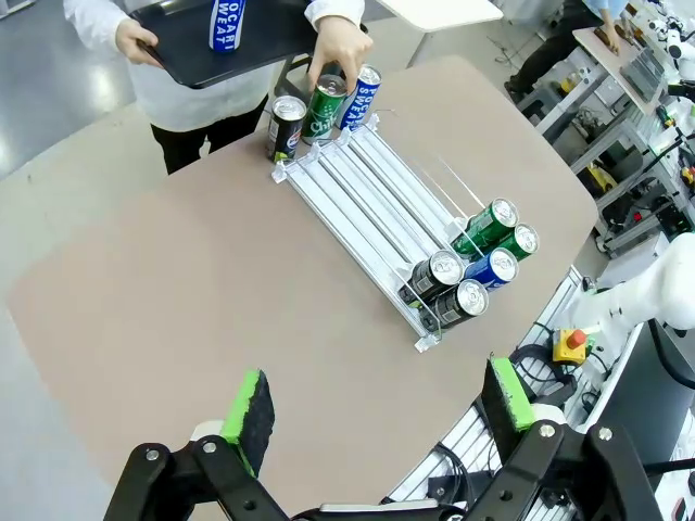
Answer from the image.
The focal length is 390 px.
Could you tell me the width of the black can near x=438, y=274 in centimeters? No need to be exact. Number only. 5
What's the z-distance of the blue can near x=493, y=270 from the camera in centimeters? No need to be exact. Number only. 53
